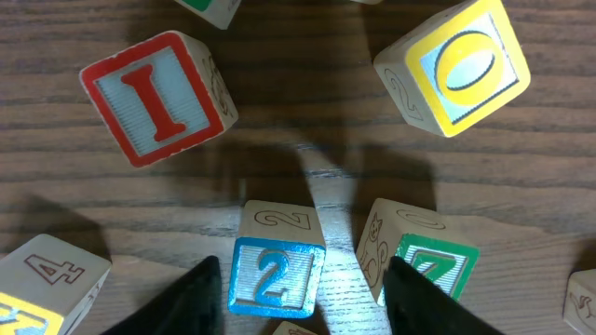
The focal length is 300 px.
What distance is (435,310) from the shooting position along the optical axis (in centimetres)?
6.2

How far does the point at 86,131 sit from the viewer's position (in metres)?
0.11

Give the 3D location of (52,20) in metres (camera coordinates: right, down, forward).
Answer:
(-0.083, -0.050, 0.100)

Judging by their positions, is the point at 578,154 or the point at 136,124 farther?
the point at 578,154

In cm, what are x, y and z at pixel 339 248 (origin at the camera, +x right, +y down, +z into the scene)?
(1.7, 3.6, 13.3)

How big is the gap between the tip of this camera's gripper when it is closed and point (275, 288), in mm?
11

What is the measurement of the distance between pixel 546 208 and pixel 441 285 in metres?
0.07

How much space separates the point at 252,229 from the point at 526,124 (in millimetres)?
117

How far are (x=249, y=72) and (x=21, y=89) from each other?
80 mm

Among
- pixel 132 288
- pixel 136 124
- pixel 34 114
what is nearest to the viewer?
pixel 136 124

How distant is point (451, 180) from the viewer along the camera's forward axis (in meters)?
0.13

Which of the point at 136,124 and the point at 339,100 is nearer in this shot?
the point at 136,124

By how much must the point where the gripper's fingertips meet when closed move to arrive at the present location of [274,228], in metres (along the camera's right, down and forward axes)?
(-0.008, -0.013, 0.007)

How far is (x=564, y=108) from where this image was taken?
0.399 feet

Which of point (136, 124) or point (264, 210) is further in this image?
point (264, 210)

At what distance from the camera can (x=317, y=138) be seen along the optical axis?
11.8 centimetres

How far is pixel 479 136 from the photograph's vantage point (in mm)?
122

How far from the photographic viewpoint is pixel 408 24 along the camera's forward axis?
10.8 centimetres

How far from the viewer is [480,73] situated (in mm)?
85

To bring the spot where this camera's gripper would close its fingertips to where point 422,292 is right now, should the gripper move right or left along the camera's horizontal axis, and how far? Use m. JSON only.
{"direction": "right", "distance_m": 0.029}

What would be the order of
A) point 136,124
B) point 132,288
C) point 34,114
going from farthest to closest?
point 132,288
point 34,114
point 136,124

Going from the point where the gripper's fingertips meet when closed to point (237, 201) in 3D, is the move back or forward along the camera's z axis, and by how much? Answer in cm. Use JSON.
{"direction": "forward", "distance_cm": 2.8}

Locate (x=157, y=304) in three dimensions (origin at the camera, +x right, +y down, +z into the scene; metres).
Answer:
(-0.030, 0.029, 0.064)

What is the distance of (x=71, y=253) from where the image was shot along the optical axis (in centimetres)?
11.8

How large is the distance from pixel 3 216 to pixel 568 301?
25.6 cm

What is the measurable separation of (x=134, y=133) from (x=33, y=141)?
0.196ft

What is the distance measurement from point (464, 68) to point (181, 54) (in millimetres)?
77
